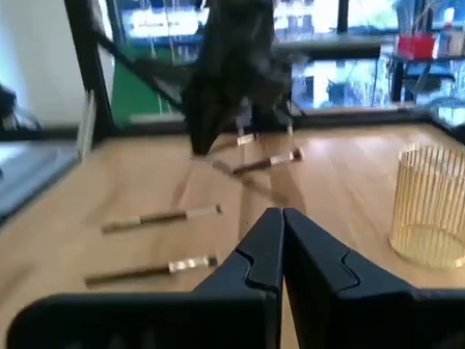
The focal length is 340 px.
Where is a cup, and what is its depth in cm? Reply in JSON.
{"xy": [447, 178], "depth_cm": 30.1}
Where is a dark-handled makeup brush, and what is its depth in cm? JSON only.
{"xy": [189, 264], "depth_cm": 35.6}
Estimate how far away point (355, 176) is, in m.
0.530
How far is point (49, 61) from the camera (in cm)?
282.8
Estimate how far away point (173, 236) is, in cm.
40.6
